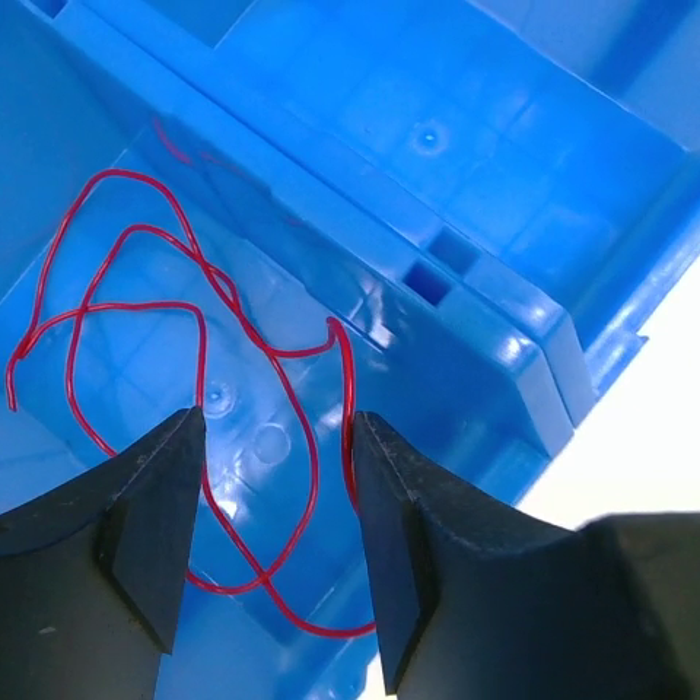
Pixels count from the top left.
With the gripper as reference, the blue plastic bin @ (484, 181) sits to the right.
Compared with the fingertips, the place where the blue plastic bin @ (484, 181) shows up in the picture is higher.
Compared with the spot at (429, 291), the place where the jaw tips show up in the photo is lower.
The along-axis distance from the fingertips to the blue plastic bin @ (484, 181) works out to 14 centimetres.
